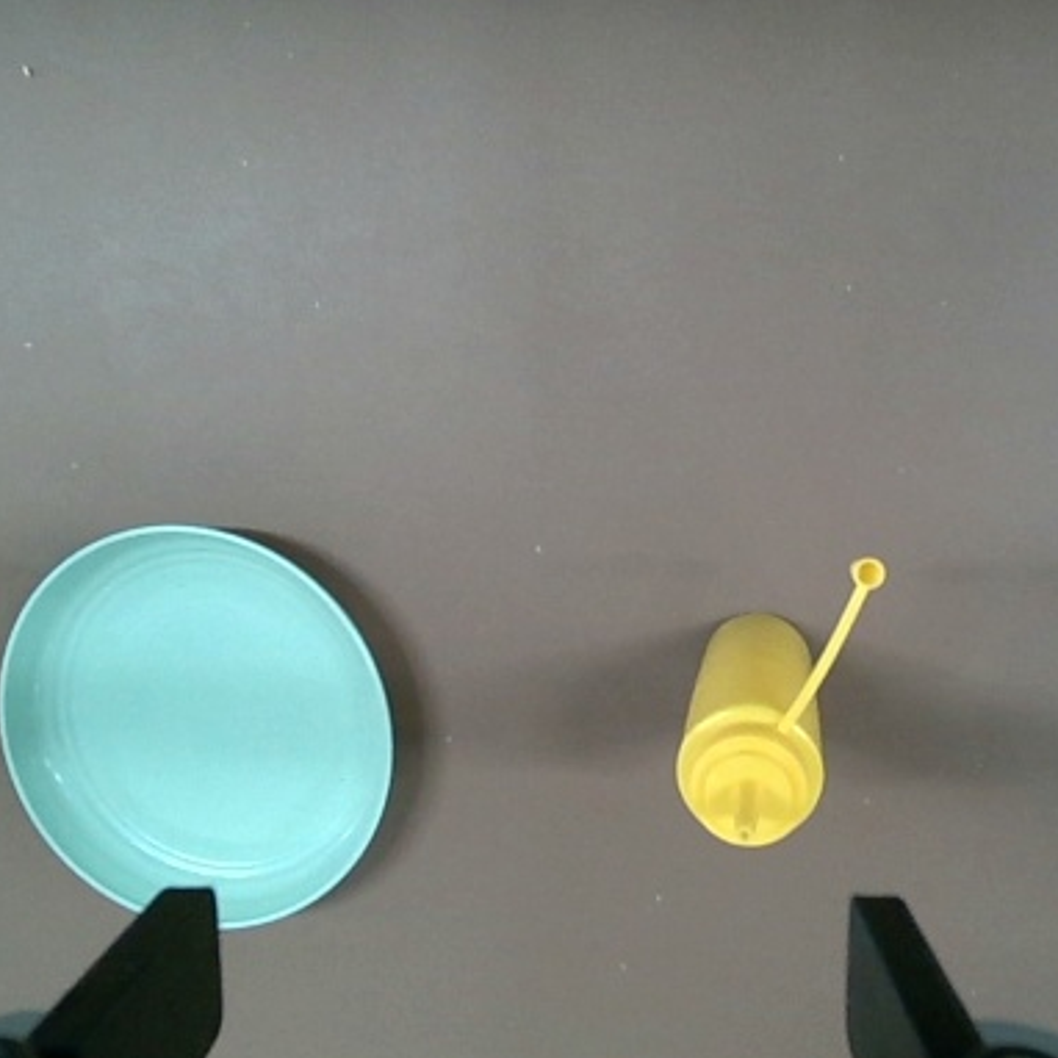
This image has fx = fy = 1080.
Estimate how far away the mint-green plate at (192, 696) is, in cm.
53.5
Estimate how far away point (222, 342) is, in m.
0.500
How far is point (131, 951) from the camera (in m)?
0.129
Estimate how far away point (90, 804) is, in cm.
53.5
